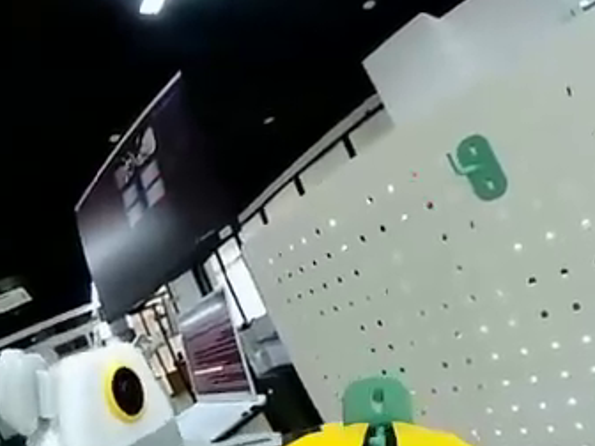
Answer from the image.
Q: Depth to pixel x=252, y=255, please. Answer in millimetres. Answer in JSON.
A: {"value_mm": 483}
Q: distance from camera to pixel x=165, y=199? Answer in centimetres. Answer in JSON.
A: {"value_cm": 73.4}
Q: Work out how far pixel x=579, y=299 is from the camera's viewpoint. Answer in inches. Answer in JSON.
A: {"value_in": 7.4}
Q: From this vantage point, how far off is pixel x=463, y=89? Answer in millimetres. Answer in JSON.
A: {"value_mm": 223}
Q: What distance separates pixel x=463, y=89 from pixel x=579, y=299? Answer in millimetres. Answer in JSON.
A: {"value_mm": 163}
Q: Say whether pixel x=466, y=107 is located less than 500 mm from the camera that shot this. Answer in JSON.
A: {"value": true}
